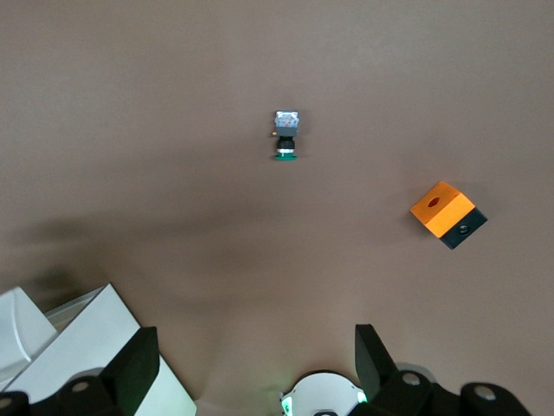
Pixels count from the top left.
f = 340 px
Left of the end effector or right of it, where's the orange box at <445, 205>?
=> right
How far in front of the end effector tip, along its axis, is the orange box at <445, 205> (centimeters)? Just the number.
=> 34.4
